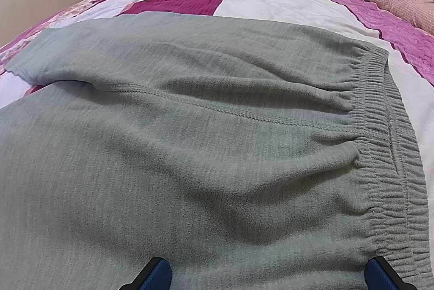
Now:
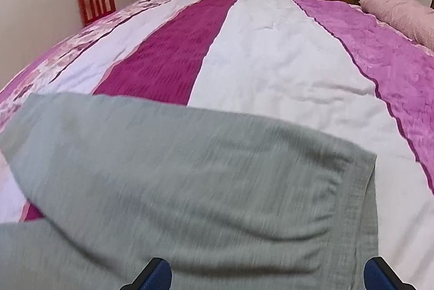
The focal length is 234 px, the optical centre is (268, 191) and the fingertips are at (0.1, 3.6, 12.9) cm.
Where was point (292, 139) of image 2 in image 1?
[314, 33]
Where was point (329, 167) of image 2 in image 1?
[348, 53]
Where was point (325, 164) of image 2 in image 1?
[344, 51]
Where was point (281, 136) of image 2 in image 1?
[302, 31]
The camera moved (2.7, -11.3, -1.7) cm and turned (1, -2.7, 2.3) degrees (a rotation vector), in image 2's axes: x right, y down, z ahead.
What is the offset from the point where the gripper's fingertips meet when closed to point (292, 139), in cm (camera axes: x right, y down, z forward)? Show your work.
Match in image 1: (314, 33)
Lens distortion: too large to triangulate
Depth by eye ≈ 21.9 cm
Right of the camera = (x − centre x) × depth ÷ focal length = (292 − 268) × 21.9 ÷ 234 = 2.2 cm
Down from the camera = (y − centre y) × depth ÷ focal length = (139 − 191) × 21.9 ÷ 234 = -4.9 cm
From the fingertips = (right, down, depth) − fingertips = (2.2, -4.9, 21.9) − (0.1, 3.6, 12.9) = (2.1, -8.5, 9.0) cm
Between the fingers? no
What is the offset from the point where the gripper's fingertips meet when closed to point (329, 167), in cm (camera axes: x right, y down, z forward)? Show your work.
Match in image 1: (348, 53)
Lens distortion: too large to triangulate
Depth by eye ≈ 20.6 cm
Right of the camera = (x − centre x) × depth ÷ focal length = (329 − 268) × 20.6 ÷ 234 = 5.4 cm
Down from the camera = (y − centre y) × depth ÷ focal length = (167 − 191) × 20.6 ÷ 234 = -2.1 cm
From the fingertips = (right, down, depth) − fingertips = (5.4, -2.1, 20.6) − (0.1, 3.6, 12.9) = (5.3, -5.7, 7.7) cm
Between the fingers? no
